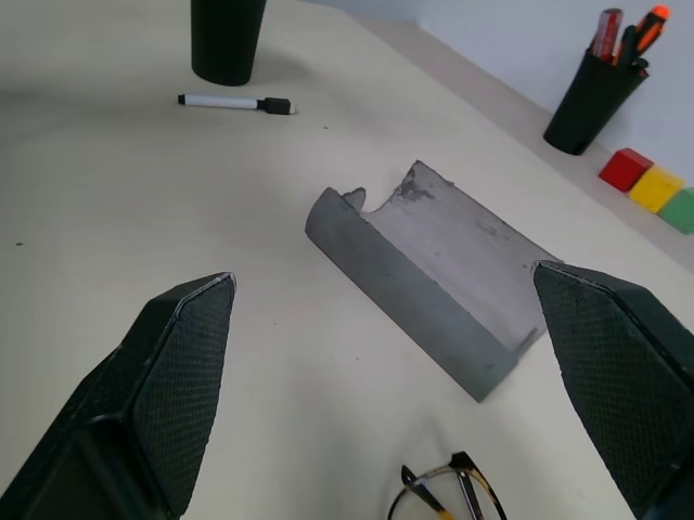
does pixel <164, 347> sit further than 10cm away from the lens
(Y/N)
N
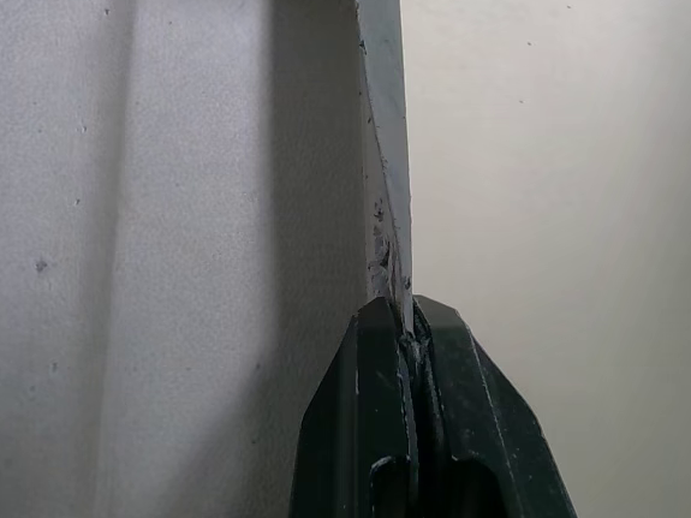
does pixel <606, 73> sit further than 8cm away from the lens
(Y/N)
Y
